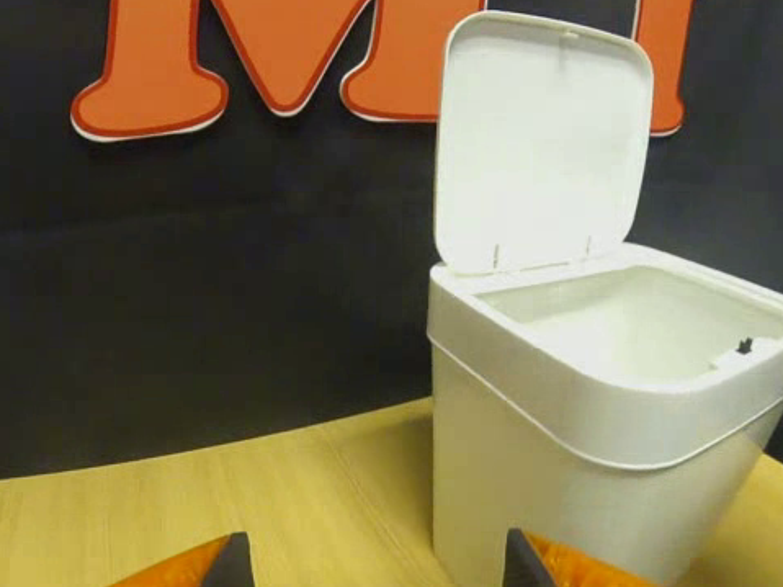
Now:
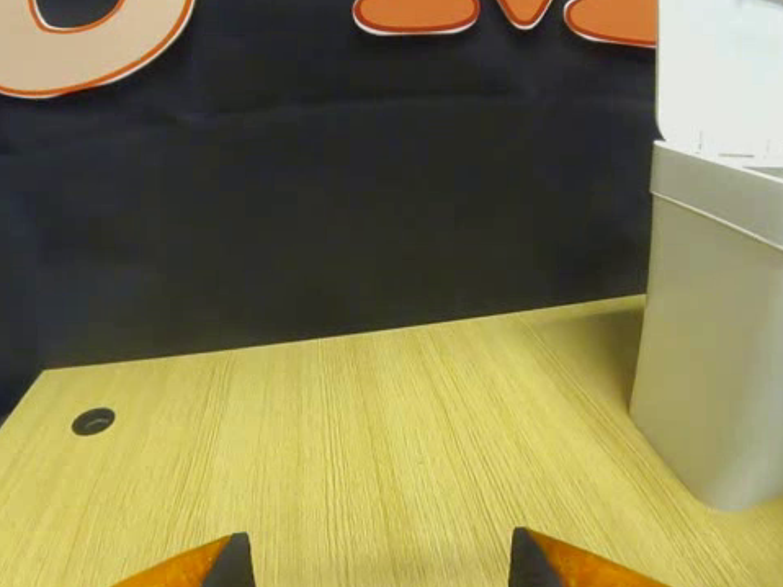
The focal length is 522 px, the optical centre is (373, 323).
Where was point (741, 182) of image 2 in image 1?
[529, 356]
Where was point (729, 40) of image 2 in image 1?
[544, 113]
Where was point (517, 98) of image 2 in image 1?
[279, 199]
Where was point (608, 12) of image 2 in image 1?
[398, 82]
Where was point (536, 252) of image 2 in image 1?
[318, 367]
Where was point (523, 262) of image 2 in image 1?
[304, 378]
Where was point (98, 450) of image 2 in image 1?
out of view
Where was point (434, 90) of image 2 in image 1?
[176, 199]
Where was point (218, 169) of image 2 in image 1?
out of view
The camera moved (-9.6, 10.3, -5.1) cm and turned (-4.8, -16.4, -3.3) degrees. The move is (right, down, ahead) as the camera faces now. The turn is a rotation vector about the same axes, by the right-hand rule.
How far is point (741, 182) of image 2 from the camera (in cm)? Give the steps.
In image 1: (529, 356)
Lens distortion: too large to triangulate
Depth ≈ 25.3 cm
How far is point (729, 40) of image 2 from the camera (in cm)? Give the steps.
In image 1: (544, 113)
Lens distortion: too large to triangulate
Depth ≈ 31.1 cm
